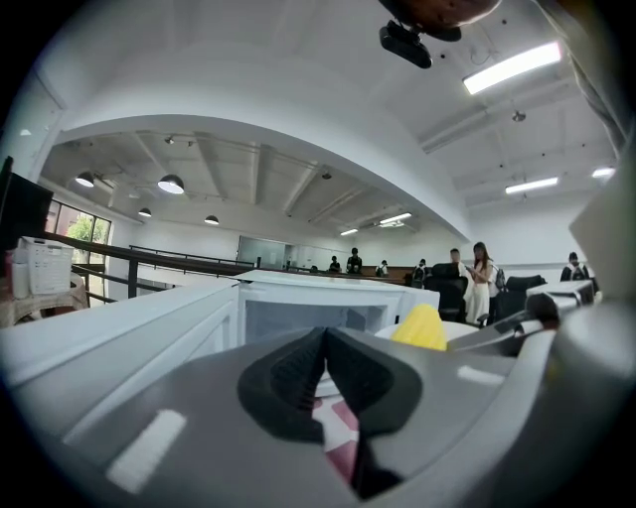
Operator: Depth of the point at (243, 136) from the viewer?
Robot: Estimated at 1.08 metres.
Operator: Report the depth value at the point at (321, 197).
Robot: 4.23 metres from the camera.
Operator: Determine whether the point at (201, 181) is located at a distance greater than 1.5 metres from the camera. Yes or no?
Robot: yes
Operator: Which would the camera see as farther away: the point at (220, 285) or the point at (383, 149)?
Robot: The farther one is the point at (383, 149).
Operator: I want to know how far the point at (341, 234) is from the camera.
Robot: I'd say 5.56 metres.
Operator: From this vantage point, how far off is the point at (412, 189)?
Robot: Approximately 1.84 metres.
